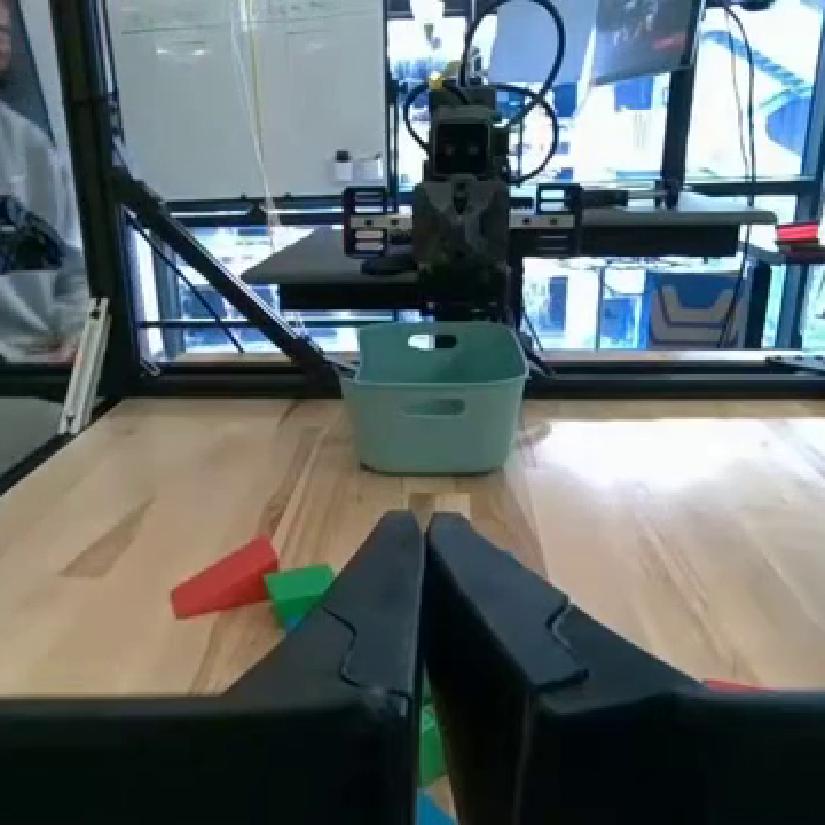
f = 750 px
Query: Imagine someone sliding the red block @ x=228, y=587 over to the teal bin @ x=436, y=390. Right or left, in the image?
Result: right
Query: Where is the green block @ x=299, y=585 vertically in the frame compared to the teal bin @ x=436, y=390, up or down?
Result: down
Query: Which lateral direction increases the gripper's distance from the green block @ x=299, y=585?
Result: right
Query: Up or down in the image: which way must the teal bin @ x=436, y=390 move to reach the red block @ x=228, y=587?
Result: down
